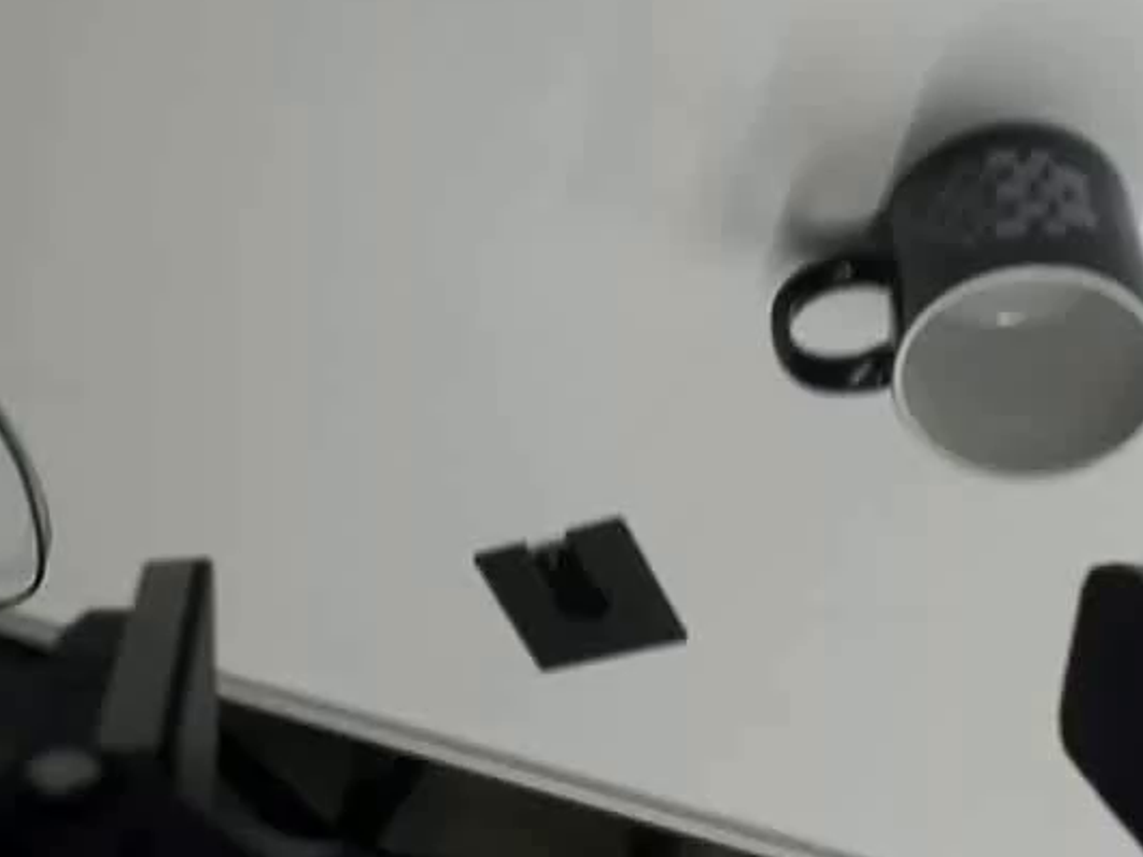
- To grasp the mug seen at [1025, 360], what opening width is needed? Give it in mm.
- roughly 98 mm
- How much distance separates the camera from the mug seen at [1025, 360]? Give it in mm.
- Around 567 mm.
